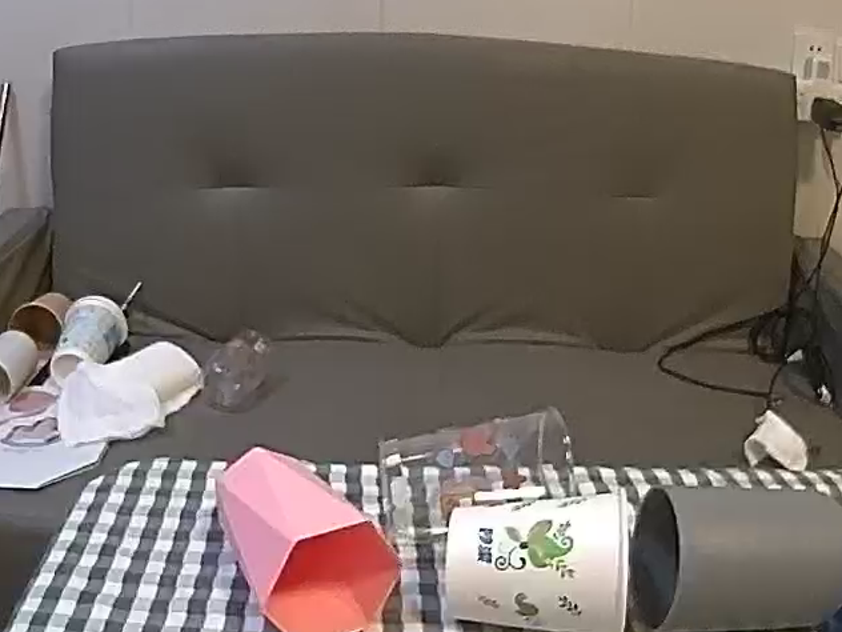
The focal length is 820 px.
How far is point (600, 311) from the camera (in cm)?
117.3
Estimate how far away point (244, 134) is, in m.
1.152
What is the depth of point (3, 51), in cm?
120.8
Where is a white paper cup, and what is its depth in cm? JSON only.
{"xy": [528, 566], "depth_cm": 34.6}
